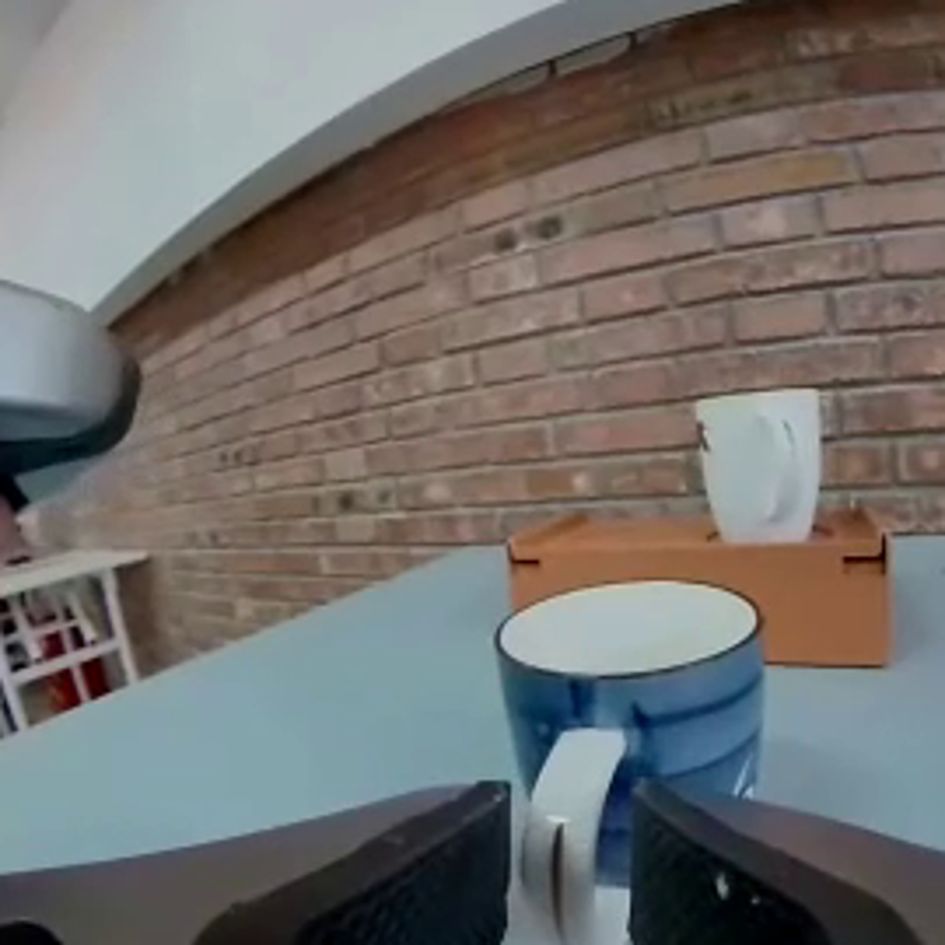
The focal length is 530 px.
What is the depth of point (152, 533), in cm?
133.7
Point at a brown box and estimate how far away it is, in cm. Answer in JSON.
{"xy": [827, 600], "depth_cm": 27.0}
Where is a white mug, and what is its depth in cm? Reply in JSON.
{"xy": [761, 463], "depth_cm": 28.3}
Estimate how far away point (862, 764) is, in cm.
19.3
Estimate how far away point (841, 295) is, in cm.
52.0
